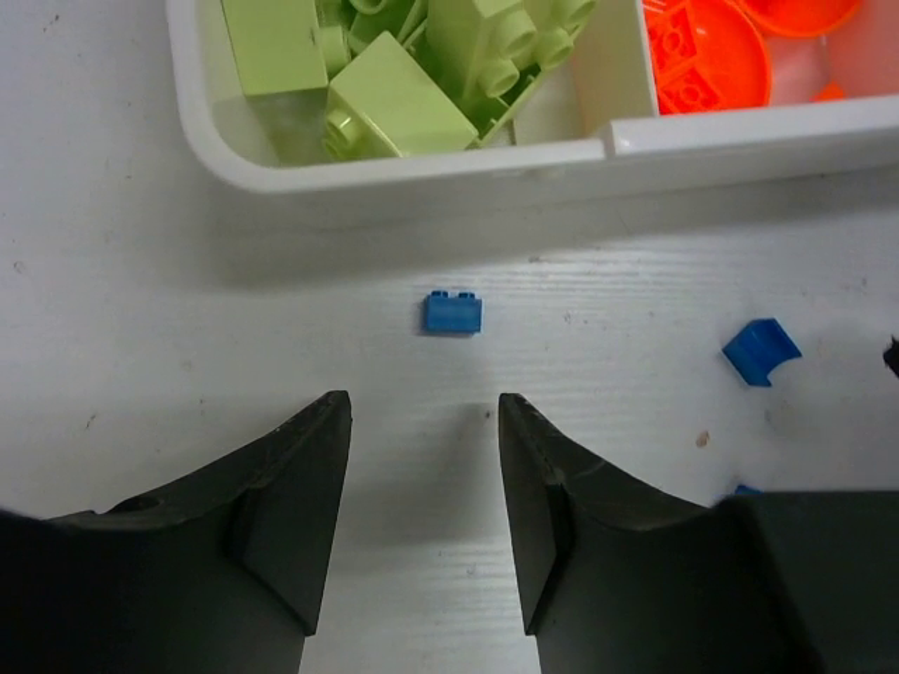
How should I move, left or right, to get my gripper in line with the blue lego at (763, 347)?
Answer:
right
Would moving the gripper 7 centimetres in its pointing direction leave it still before the lime green brick at (388, 111)? True or false?
Answer:
false
Sideways, where's the lime green brick at (388, 111) compared to the fingertips? Spell it out.
Answer:
left by one centimetre
